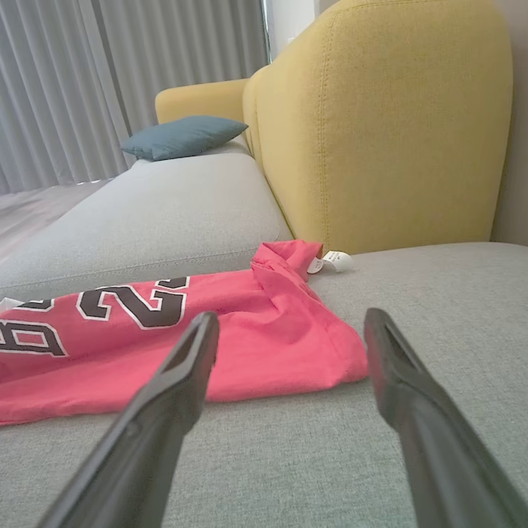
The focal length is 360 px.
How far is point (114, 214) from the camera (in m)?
0.74
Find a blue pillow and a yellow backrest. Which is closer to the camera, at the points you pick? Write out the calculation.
Blue pillow: at (180, 138), depth ≈ 155.1 cm
Yellow backrest: at (378, 100), depth ≈ 46.7 cm
Comparison: 46.7 < 155.1
Closer: yellow backrest
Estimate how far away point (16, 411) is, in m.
0.23
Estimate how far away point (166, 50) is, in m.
3.08
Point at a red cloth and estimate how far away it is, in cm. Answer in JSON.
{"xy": [66, 364], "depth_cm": 26.7}
